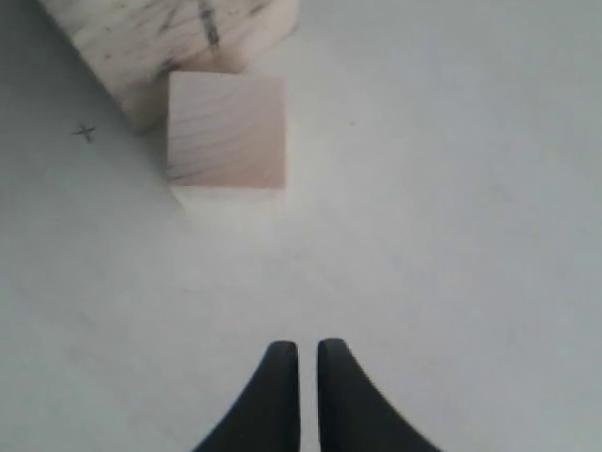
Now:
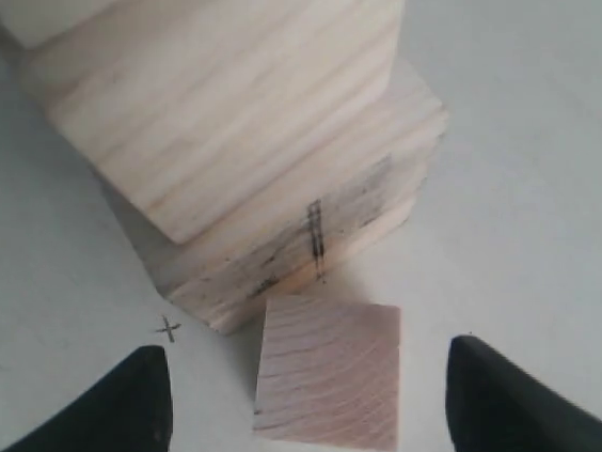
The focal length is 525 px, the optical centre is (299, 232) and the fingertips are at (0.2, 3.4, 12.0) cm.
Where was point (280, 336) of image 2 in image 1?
[184, 105]
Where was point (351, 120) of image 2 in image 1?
out of view
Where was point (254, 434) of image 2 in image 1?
[169, 185]
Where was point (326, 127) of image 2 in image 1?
out of view
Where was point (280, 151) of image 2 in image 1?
out of view
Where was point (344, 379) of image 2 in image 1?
[241, 138]
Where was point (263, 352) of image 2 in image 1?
[171, 119]
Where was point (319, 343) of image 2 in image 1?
[219, 110]
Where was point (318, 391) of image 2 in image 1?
[220, 148]
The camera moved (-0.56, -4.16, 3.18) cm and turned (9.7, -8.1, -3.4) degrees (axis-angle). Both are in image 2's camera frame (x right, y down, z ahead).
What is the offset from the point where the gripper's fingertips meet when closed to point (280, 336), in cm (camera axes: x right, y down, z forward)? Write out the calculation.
In image 1: (184, 105)
Lens distortion: small
Corrected for the turn = (184, 105) rotated by (-9.7, 8.1, 3.4) degrees = (267, 194)
Disparity in y = 194 - 336 = -142 px
Pixels from centre = 194 - 232 = -38 px
Depth = (focal length * move down - pixels from centre * move ahead) / disparity = (525 * (-4.16) - (-38) * 3.18) / (-142) = (-2184 - (-120.84)) / (-142) = -2063.16 / (-142) = 14.5 cm
Right of the camera = (x - centre x) * depth / focal length = (280 - 299) * 14.5 / 525 = -0.5 cm
Down from the camera = (y - centre y) * depth / focal length = (336 - 232) * 14.5 / 525 = 2.9 cm
From the fingertips = (right, down, depth) - fingertips = (-0.5, 2.9, 14.5) - (0.2, 3.4, 12.0) = (-0.7, -0.5, 2.5) cm
Would closing now pinch that exact spot? no
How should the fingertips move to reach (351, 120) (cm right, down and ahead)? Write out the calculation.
In image 1: out of view, so can't triangulate
Depth: about 11.7 cm
Right of the camera = (x - centre x) * depth / focal length = (351 - 299) * 11.7 / 525 = 1.2 cm
Down from the camera = (y - centre y) * depth / focal length = (120 - 232) * 11.7 / 525 = -2.5 cm
From the fingertips = (right, down, depth) - fingertips = (1.2, -2.5, 11.7) - (0.2, 3.4, 12.0) = (1.0, -5.9, -0.3) cm
Would closing now pinch that exact spot? no
